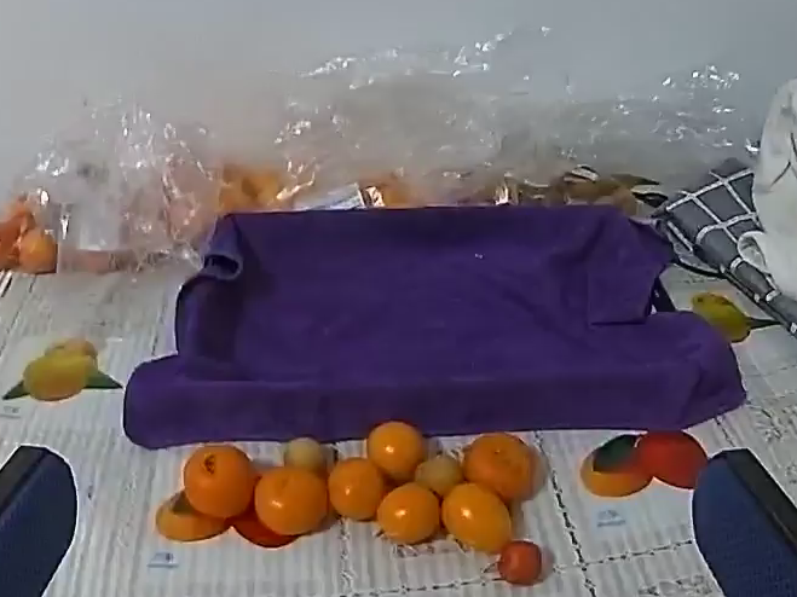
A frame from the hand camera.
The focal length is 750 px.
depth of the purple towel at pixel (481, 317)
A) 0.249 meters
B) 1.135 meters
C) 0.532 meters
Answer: C
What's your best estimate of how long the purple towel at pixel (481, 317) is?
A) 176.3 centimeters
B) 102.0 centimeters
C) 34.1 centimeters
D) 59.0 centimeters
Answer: C
